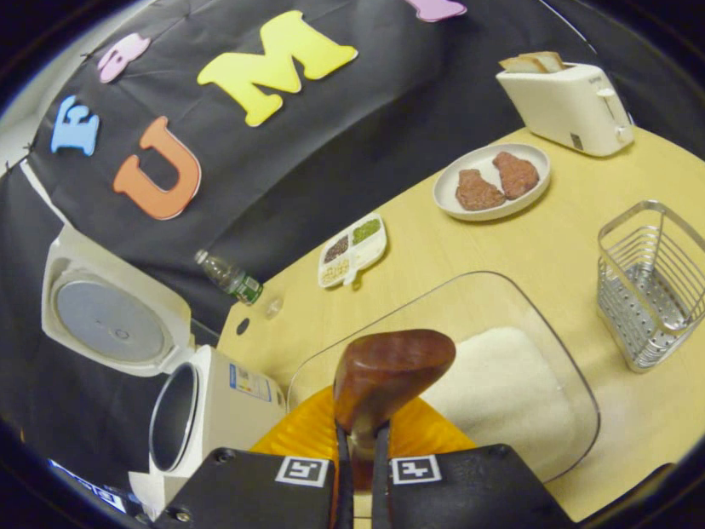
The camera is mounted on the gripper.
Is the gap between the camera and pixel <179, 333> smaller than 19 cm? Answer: No.
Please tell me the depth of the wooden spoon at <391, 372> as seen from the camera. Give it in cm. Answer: Approximately 6.7 cm.
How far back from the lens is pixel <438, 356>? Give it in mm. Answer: Approximately 68 mm.
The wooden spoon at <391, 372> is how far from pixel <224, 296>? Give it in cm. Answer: Approximately 95.0 cm.
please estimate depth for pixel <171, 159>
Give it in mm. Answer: Approximately 611 mm.
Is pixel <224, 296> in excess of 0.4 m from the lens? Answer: Yes.
